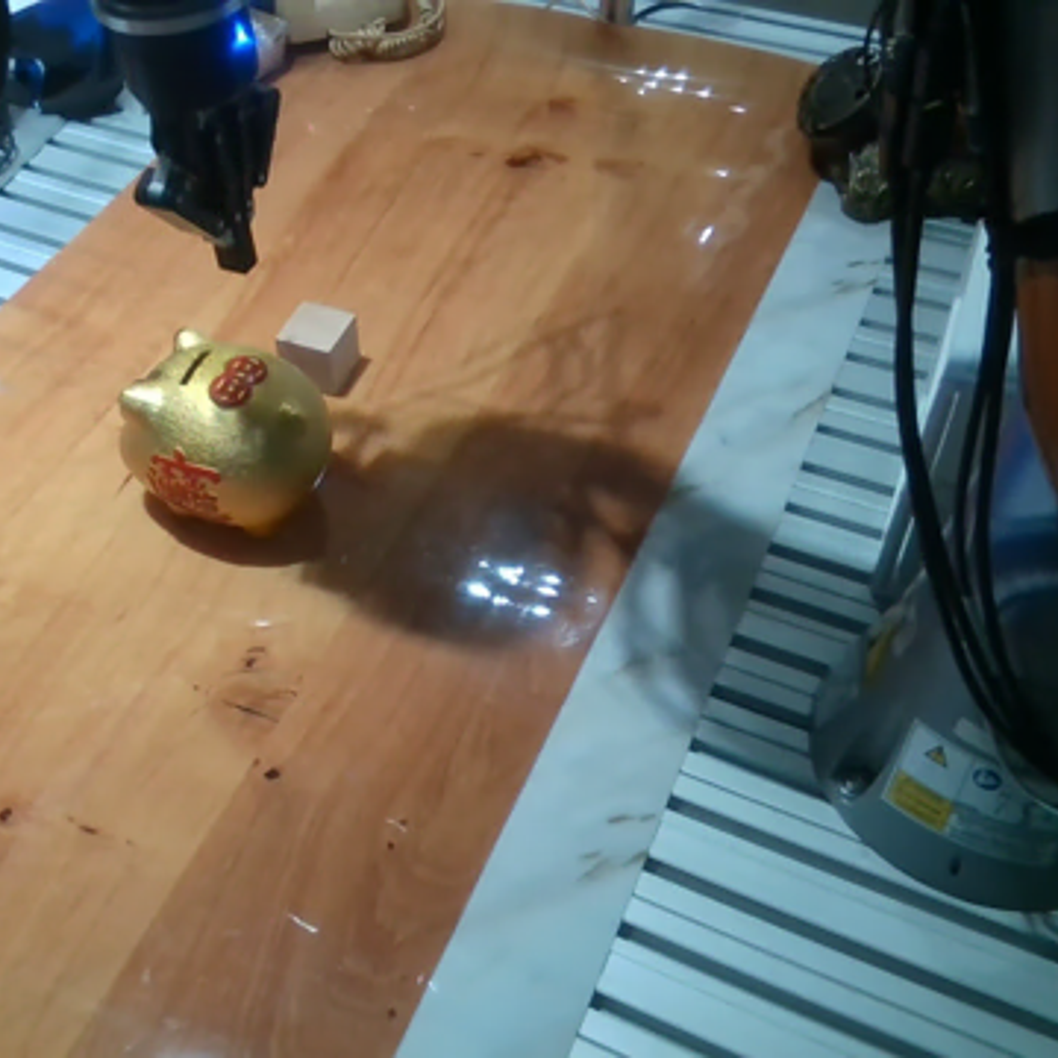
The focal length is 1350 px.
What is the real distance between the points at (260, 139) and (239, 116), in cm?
4.4
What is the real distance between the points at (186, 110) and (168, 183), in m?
0.04
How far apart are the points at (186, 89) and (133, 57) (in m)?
0.03
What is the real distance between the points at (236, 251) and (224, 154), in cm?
7.1
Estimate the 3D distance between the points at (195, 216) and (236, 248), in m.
0.06
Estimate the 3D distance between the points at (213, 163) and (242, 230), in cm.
6.8
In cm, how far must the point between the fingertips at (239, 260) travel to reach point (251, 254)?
0.9
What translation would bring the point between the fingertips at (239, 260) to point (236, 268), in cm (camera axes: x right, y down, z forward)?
-0.1, 0.7, -0.9
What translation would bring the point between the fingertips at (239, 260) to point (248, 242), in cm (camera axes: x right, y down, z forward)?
0.7, -0.9, -1.0
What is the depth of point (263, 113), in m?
0.81
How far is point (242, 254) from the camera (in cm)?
82.7
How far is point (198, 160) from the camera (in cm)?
75.9
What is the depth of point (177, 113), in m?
0.73
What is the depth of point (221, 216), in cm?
79.8
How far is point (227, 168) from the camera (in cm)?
77.7
